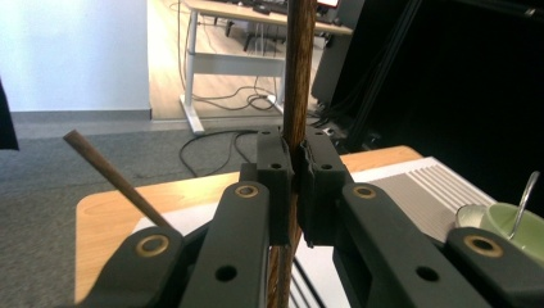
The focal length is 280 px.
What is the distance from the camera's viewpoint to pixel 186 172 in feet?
4.706

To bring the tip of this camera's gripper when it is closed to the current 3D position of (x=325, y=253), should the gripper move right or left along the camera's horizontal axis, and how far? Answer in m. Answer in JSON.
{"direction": "right", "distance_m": 0.068}

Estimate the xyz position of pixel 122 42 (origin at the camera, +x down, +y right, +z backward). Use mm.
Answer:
(-568, -765, -1418)

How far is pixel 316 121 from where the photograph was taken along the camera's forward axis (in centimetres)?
225.6

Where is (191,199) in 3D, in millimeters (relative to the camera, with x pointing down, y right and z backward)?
(74, -129, -449)

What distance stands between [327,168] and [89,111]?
71.15 inches

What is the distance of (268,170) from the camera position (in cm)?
8.3

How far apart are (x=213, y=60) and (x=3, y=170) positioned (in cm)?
123.0

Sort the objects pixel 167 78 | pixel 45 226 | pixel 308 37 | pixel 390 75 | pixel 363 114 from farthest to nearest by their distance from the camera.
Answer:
pixel 167 78, pixel 363 114, pixel 390 75, pixel 45 226, pixel 308 37

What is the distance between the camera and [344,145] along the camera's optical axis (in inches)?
77.32

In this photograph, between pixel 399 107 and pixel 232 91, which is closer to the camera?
pixel 399 107

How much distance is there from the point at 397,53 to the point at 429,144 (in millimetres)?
535

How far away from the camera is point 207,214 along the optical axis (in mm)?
412

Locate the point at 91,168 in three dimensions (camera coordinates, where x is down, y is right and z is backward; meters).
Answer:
(0.072, -0.854, -1.313)

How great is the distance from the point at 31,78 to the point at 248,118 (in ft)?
4.028

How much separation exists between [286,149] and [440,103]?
164.0cm

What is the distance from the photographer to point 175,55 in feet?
9.062

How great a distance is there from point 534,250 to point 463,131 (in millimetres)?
1068

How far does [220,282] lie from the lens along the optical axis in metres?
0.049

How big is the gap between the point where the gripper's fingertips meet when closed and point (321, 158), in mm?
22

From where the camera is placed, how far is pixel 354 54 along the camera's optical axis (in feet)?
5.859

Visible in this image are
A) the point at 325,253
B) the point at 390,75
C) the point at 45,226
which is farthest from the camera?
the point at 390,75

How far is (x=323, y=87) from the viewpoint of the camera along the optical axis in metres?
2.219

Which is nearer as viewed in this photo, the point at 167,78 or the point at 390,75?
the point at 390,75

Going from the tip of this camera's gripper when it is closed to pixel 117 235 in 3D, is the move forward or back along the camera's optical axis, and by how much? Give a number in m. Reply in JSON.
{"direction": "forward", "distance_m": 0.259}

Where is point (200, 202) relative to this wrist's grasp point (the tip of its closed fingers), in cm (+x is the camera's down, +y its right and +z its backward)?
(7.6, -12.4, -33.7)
